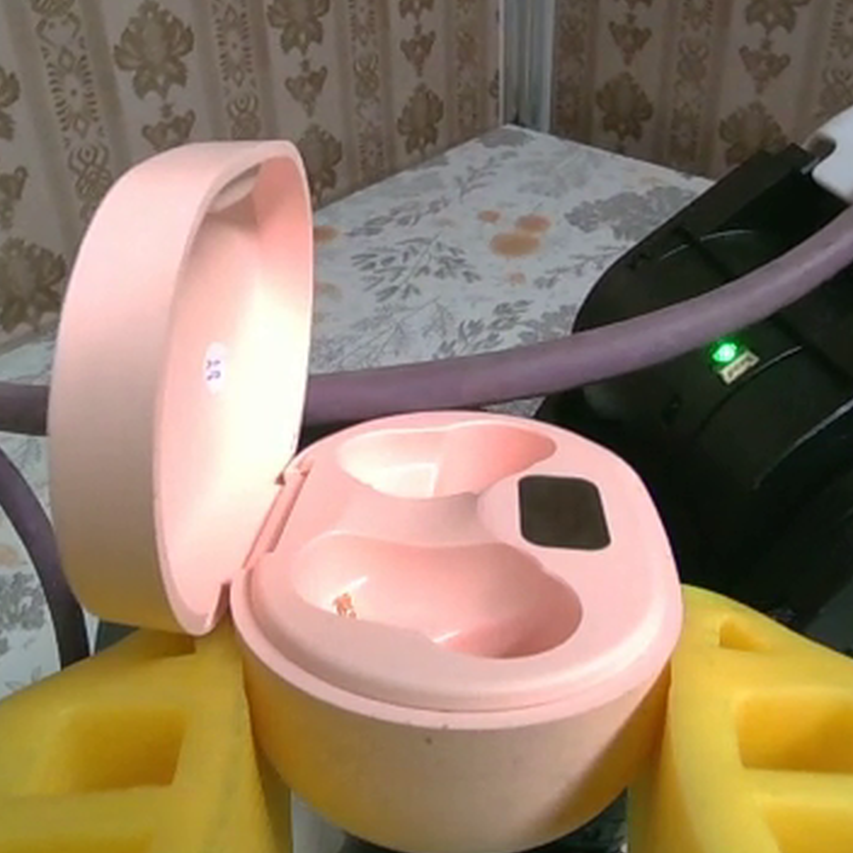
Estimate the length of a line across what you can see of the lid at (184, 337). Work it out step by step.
Real span ≈ 3.9 cm
Edge pixels: (146, 625), (210, 145)
Span in pixels = √((210 − 146)² + (625 − 145)²) = 484 px
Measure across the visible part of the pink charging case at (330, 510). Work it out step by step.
Real span ≈ 5.7 cm
Edge pixels: (76, 268), (621, 788)
Span in pixels = √((621 − 76)² + (788 − 268)²) = 753 px
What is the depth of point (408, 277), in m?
0.72
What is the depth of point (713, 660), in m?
0.07
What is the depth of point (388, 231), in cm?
78.5
